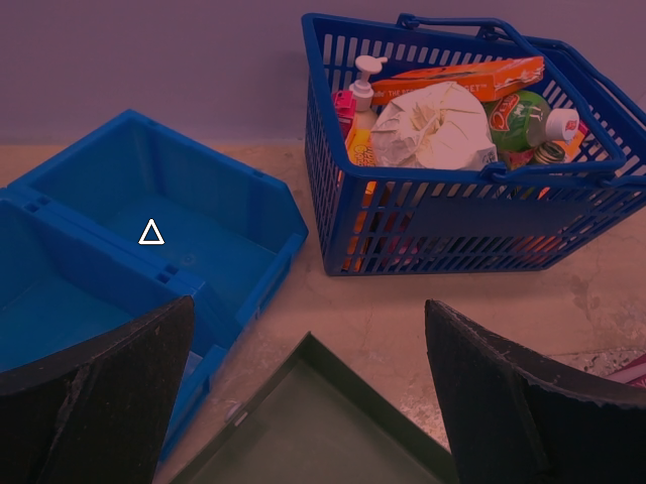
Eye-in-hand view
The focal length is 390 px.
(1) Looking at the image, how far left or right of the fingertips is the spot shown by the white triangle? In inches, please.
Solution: left 8.1
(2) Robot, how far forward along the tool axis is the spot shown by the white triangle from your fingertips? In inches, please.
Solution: 9.8
